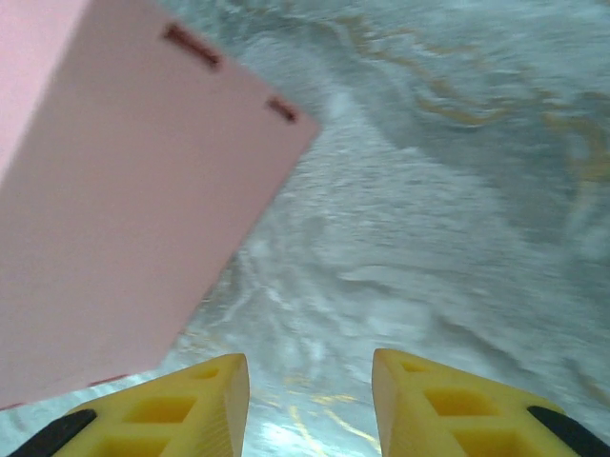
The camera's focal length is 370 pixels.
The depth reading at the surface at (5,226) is 3.7 inches.
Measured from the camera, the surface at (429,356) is 5.3 inches away.
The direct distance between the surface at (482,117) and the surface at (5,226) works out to 5.9 inches.
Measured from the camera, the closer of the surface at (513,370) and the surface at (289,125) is the surface at (513,370).
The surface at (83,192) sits 4.0 inches from the camera.
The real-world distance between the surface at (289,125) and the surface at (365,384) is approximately 4.2 inches.
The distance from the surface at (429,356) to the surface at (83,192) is 4.9 inches.
